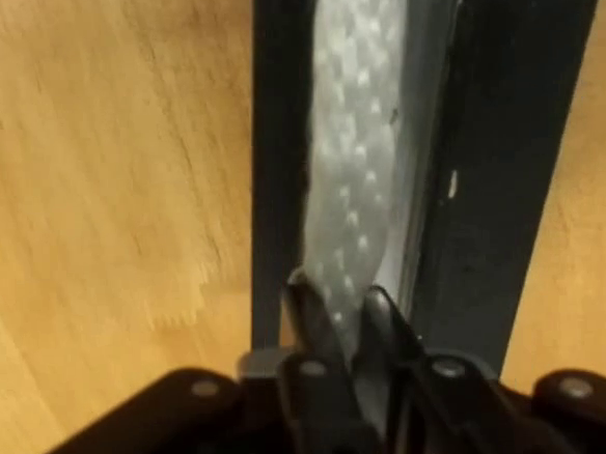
- how far away is the point at x=403, y=416 from the camera in this shot
[cm] Roughly is fine. Use a full sentence.
- Looking through the camera, the point at x=403, y=416 is about 13 cm away.
- Who's closer to the camera, the point at x=240, y=255 or the point at x=288, y=332? Use a full sentence.
- From the camera's viewpoint, the closer of the point at x=240, y=255 and the point at x=288, y=332 is the point at x=288, y=332.
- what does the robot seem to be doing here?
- gripping a pale braided strip
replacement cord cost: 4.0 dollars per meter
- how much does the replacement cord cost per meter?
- the replacement cord costs 4.0 dollars per meter.
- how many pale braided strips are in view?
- just one
- Tell me whether the bar at x=511, y=87 is closer to the camera than the point at x=134, y=191. Yes or no?
- Yes
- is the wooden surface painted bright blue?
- no, it's a light tan wood color
